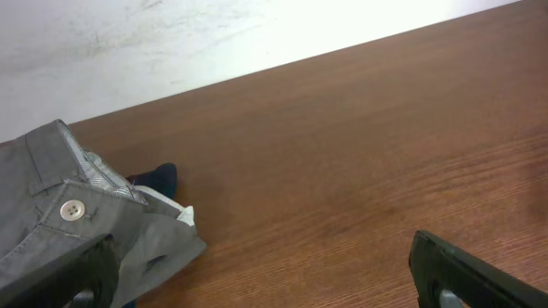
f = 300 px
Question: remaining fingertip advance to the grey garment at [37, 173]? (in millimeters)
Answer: 175 mm from the fingertips.

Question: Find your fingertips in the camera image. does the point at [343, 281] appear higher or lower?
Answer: In the camera image, the point at [343, 281] appears lower than the fingertips.

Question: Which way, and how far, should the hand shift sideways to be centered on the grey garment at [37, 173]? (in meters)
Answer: For the grey garment at [37, 173]: 0.222 m left.

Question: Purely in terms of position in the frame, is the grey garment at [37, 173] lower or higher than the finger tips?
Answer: In the frame, the grey garment at [37, 173] appears higher than the finger tips.

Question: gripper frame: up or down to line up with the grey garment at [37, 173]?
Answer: The gripper should go down.

